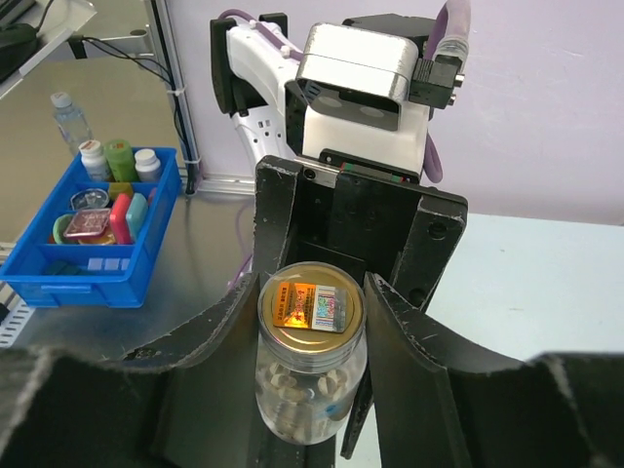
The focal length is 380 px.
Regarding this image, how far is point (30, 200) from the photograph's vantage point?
81.5 cm

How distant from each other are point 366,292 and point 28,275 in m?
0.683

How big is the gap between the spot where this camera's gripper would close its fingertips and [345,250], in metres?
0.063

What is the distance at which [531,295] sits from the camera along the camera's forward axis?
27.36 inches

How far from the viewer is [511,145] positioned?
77.4cm

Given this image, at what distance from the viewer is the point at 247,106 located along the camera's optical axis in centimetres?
50.0

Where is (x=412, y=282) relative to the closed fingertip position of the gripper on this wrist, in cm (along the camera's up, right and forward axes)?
(-0.5, 4.7, 3.3)

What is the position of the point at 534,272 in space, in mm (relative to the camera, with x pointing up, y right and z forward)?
(-70, 424, 734)

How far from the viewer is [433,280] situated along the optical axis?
0.592 ft

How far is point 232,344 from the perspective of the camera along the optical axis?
85 millimetres

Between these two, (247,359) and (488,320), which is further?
(488,320)

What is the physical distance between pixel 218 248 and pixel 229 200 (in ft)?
0.466

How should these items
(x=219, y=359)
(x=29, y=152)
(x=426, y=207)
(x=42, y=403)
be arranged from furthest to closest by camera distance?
(x=29, y=152), (x=426, y=207), (x=219, y=359), (x=42, y=403)

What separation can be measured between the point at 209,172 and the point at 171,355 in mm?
844

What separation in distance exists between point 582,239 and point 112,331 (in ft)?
3.053

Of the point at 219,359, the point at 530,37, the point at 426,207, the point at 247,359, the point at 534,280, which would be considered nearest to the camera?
the point at 219,359

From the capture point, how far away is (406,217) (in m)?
0.184

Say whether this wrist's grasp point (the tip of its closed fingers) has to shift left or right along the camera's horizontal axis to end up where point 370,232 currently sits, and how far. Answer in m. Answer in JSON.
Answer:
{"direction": "right", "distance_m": 0.029}

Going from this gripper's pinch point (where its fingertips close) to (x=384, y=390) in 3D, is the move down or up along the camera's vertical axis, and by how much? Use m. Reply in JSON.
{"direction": "down", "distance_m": 0.023}

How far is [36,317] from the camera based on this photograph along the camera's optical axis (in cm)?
63.5

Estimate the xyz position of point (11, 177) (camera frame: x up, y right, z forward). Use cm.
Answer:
(13.4, -69.9, 86.2)

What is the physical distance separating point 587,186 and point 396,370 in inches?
37.61

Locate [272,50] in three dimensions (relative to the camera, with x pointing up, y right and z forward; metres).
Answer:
(0.189, -0.045, 0.385)

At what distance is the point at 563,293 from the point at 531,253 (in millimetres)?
102

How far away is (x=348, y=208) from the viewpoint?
0.632 feet

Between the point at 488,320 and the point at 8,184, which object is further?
the point at 8,184

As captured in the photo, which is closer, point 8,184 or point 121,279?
point 121,279
